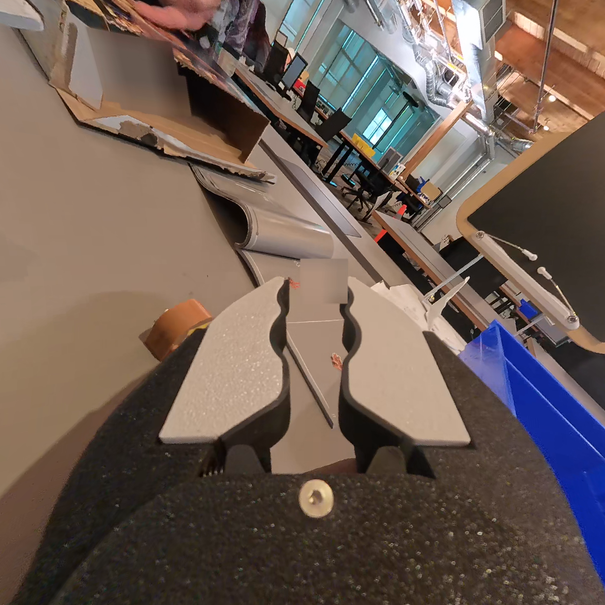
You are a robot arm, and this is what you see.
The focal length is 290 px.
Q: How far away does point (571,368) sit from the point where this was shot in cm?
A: In this image, the depth of point (571,368) is roughly 188.8 centimetres.
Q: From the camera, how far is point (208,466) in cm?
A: Point (208,466) has a depth from the camera of 6.2 centimetres.
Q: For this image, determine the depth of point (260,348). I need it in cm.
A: Point (260,348) appears at a camera distance of 8.7 centimetres.
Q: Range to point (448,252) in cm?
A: Relative to the camera, point (448,252) sits at a depth of 319.8 centimetres.
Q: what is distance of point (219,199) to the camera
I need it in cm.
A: From the look of it, point (219,199) is 34.7 centimetres from the camera.
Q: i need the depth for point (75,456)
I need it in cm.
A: Along the camera's viewing axis, point (75,456) is 12.2 centimetres out.
